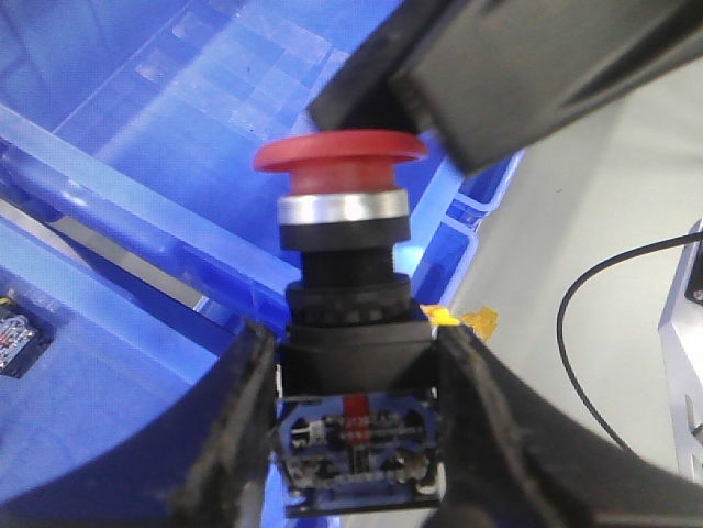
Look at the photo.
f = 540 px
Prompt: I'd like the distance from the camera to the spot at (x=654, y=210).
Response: 145 centimetres.

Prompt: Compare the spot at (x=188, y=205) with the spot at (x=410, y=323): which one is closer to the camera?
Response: The spot at (x=410, y=323).

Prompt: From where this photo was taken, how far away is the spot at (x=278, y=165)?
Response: 12 centimetres.

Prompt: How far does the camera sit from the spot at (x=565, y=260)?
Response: 138 centimetres.

